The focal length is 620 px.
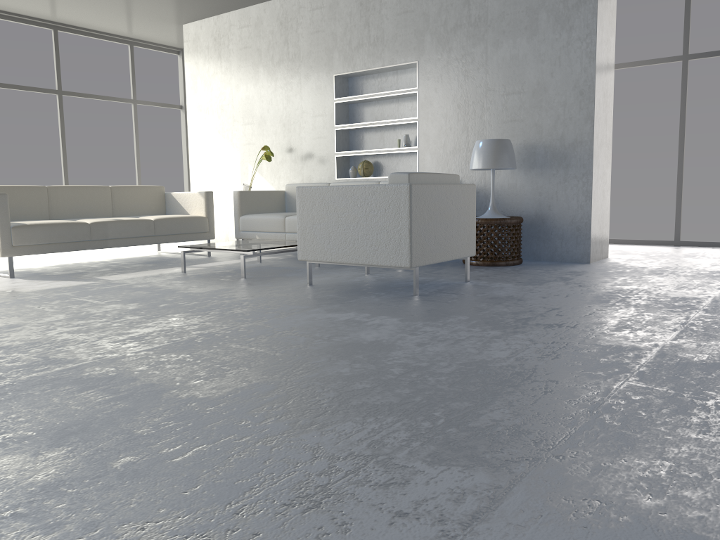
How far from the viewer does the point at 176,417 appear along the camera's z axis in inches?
61.1

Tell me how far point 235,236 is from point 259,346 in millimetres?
3637

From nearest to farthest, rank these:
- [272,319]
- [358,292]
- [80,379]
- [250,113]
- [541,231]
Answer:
[80,379] < [272,319] < [358,292] < [541,231] < [250,113]

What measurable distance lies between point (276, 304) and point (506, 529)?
223cm

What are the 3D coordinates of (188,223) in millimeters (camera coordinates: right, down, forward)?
(-1513, -411, 5487)

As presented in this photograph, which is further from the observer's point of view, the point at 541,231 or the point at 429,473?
the point at 541,231

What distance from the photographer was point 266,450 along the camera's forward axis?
1.34m

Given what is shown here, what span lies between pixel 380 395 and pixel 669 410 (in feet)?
2.38

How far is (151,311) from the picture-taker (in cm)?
301

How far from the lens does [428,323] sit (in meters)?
2.62

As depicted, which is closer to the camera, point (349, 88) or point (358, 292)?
point (358, 292)

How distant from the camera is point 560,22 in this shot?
4617mm

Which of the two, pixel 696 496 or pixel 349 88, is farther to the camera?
pixel 349 88

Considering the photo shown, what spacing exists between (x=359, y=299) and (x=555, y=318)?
1.02m

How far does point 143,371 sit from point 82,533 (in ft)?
3.20

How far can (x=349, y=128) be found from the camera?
5876 millimetres

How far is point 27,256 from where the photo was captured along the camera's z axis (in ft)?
19.5

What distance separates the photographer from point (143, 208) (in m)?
5.80

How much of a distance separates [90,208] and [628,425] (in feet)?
16.4

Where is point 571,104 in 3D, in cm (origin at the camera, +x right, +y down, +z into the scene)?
(157, -123, 464)

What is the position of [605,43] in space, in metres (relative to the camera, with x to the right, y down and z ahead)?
(1.84, -1.69, 4.66)

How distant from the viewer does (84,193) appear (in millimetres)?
5341

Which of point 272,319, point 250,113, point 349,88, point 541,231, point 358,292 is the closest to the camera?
point 272,319
